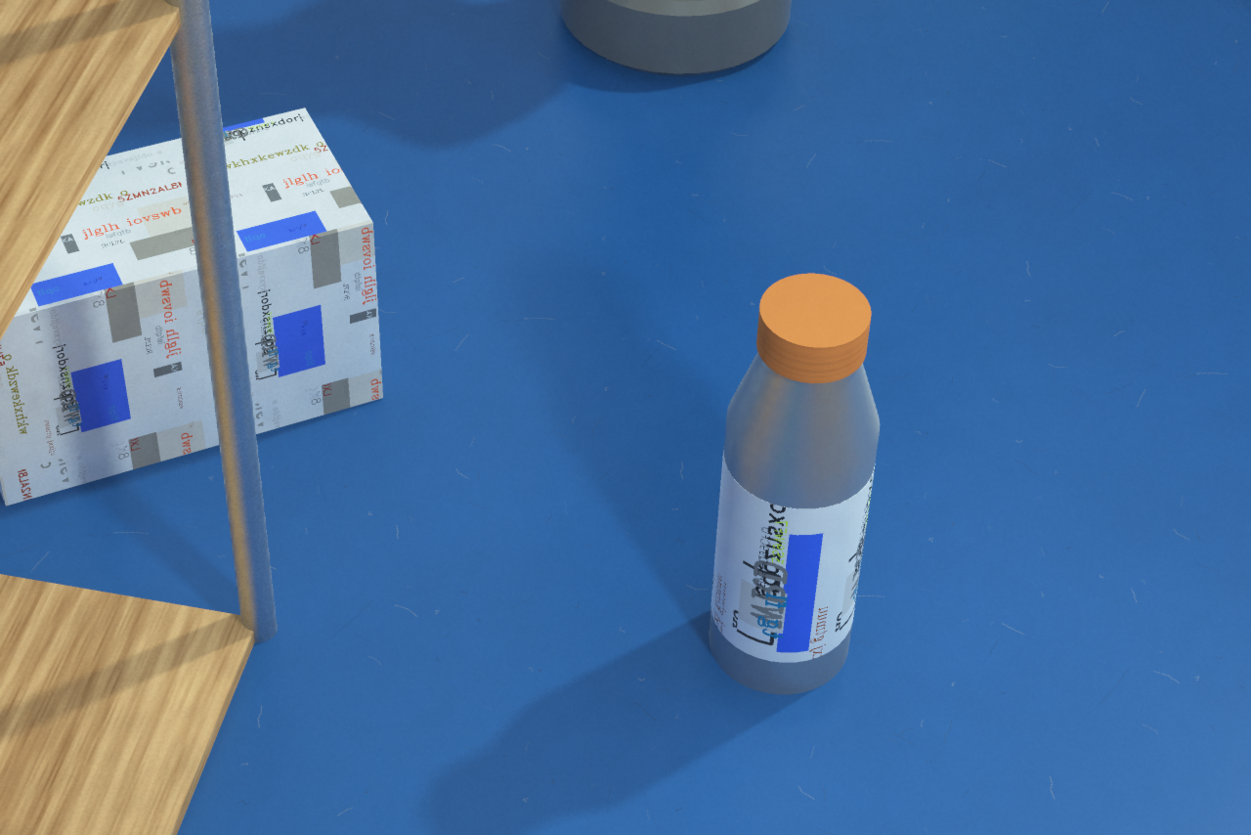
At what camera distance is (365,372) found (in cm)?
80.3

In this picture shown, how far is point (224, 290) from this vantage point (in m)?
0.638

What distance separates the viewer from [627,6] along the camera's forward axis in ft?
3.050

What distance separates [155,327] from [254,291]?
3.3 centimetres

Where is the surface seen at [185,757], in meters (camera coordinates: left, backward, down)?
(0.127, -0.698, 0.098)

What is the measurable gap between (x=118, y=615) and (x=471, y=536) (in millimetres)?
113

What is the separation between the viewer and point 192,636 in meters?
0.731

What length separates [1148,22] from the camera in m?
0.986

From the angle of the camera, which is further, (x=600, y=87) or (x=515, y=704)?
(x=600, y=87)

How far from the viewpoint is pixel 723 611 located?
2.355ft

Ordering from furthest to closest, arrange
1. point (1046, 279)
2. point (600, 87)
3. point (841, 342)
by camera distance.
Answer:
point (600, 87)
point (1046, 279)
point (841, 342)

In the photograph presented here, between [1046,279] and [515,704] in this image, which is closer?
[515,704]

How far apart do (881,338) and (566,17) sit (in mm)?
211

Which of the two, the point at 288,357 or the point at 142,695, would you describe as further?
the point at 288,357

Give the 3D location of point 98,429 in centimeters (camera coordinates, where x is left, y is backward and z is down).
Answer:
(16.8, -76.9, 0.4)

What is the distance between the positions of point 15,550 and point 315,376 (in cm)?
11.1

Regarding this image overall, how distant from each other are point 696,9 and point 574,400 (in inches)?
7.55

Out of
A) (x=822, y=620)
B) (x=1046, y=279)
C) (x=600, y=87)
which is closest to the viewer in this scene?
(x=822, y=620)

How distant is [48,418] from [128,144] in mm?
185

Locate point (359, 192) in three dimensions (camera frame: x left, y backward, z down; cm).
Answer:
(9.8, -89.4, -8.3)

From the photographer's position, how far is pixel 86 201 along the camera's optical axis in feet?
2.505

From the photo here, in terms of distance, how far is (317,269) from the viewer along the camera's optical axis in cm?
76.4

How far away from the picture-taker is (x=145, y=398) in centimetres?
76.9
